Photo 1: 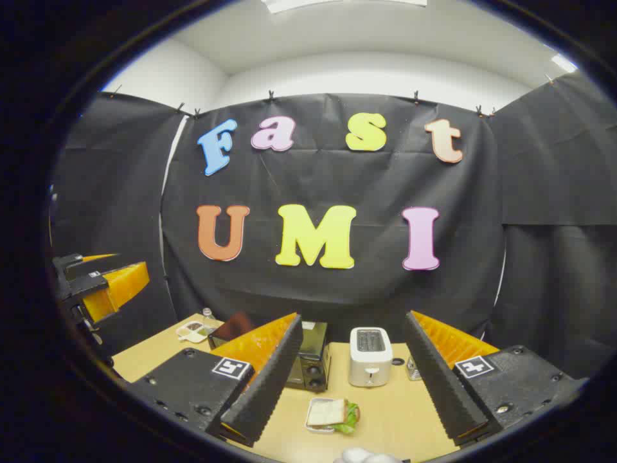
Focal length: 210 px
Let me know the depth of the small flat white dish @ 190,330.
About 74.0 cm.
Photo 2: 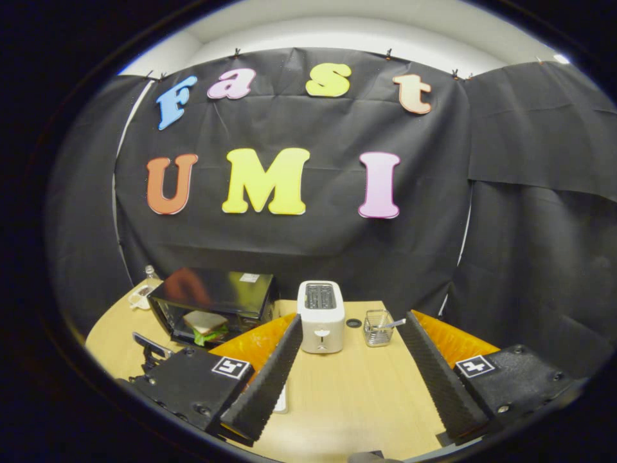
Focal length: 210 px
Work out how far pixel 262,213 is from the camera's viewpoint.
About 83.2 cm.
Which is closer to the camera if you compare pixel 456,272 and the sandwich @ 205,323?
The sandwich @ 205,323.
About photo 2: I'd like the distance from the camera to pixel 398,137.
About 72.9 cm.
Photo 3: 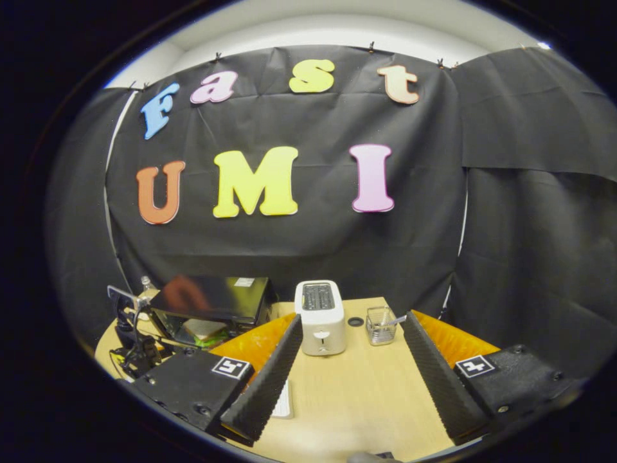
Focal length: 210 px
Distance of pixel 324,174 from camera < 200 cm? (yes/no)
Yes.
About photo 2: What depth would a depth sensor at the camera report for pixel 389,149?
About 74.2 cm.
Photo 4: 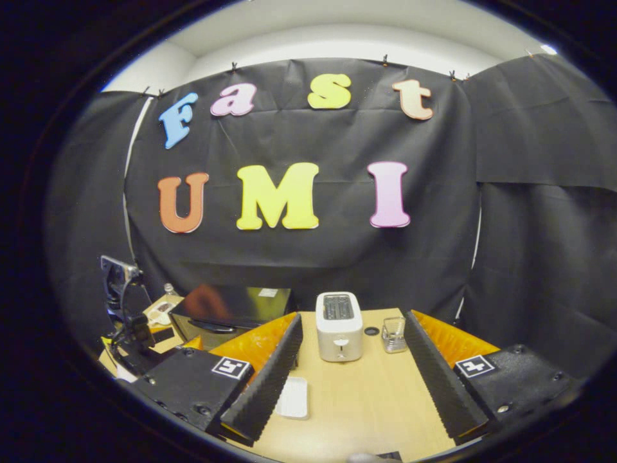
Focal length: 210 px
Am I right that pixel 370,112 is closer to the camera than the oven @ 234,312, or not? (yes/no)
No.
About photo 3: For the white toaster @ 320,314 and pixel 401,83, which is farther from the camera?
Pixel 401,83.
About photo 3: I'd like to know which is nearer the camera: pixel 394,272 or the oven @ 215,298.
The oven @ 215,298.
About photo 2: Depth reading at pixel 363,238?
About 80.9 cm.
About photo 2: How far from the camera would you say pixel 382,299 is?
About 84.8 cm.
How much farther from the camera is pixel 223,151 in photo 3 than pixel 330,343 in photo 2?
29.7 cm.
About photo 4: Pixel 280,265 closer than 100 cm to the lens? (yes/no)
Yes.
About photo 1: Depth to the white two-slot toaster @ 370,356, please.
About 45.5 cm.
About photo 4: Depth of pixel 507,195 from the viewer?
About 51.7 cm.
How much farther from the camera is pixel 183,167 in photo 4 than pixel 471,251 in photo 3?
16.4 cm.
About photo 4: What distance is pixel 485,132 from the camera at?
About 56.8 cm.
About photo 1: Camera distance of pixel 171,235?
About 104.4 cm.
